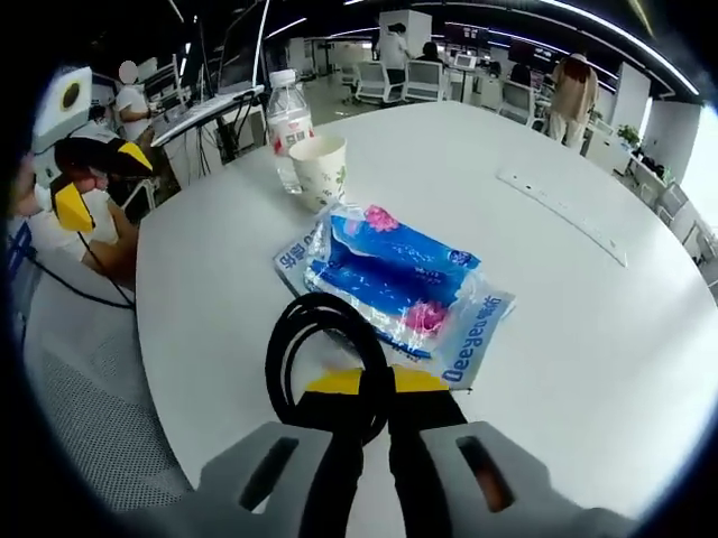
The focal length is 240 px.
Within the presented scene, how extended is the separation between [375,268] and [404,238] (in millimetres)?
52

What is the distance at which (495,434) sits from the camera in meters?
0.05

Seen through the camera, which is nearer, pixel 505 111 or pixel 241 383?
pixel 241 383

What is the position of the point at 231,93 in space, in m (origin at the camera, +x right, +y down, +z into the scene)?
(-0.335, -0.406, 0.390)

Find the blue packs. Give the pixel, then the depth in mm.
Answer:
(393, 275), 187 mm

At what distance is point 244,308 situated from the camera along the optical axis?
20.1 cm

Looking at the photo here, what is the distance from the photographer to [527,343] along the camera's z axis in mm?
170

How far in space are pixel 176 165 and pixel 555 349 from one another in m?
2.01

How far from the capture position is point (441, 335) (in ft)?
0.55

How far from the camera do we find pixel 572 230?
0.884 ft

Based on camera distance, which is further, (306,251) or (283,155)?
(283,155)

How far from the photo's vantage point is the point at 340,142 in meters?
0.26

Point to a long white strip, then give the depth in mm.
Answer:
(561, 207), 306 mm

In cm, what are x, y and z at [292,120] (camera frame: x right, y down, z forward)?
(-9.4, -17.0, 23.8)

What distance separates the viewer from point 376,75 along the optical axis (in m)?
2.29

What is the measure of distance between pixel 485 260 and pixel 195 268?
0.34 meters

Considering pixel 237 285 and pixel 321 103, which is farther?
pixel 321 103

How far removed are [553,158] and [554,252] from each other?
1.453 ft

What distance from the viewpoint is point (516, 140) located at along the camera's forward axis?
51.8 centimetres
